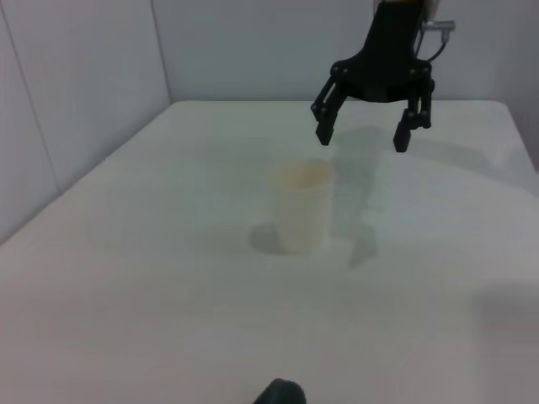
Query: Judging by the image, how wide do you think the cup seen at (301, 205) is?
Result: 5.8 centimetres.
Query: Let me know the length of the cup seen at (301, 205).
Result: 9.4 centimetres.
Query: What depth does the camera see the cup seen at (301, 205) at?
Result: 48.1 centimetres.
